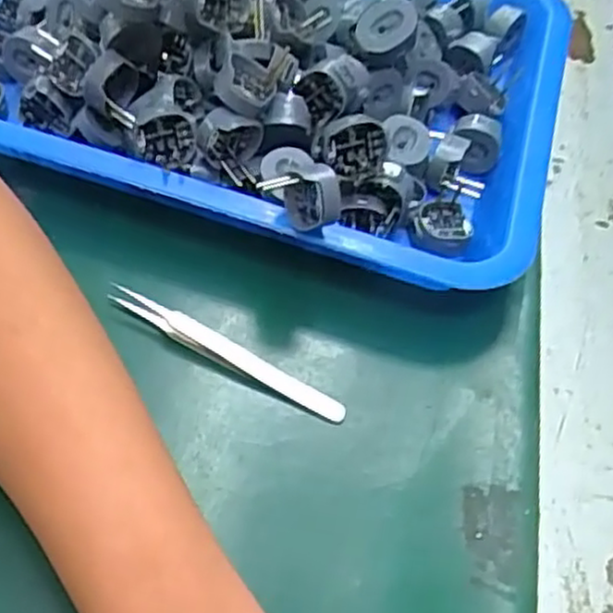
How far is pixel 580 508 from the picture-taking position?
0.983 feet

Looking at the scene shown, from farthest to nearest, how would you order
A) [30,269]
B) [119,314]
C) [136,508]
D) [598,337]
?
[598,337] > [119,314] > [30,269] > [136,508]

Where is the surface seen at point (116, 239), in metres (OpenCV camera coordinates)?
(-0.091, -0.032, 0.340)

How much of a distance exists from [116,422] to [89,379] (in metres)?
0.019

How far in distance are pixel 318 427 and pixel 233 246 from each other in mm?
103

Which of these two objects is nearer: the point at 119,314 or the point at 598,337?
the point at 119,314

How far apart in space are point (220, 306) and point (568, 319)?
0.537ft

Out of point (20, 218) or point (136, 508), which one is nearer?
point (136, 508)

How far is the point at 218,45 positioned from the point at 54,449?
0.216m

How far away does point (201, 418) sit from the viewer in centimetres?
28.9

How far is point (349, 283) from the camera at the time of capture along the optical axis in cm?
35.5

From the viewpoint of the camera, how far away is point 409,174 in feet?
1.172

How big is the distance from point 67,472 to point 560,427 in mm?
214

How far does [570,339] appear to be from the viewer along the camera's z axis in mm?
355

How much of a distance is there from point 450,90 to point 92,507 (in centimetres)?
31.1

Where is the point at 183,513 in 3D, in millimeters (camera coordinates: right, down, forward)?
(-40, 67, 225)

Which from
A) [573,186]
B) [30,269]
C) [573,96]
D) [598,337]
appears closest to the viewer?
[30,269]

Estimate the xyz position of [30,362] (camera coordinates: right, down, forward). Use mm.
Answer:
(-92, 18, 229)

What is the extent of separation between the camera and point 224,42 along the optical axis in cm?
34.8

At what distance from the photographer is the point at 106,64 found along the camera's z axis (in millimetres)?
344

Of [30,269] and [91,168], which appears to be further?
[91,168]

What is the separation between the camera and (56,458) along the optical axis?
21.3 centimetres

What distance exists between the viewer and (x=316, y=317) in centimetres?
34.0
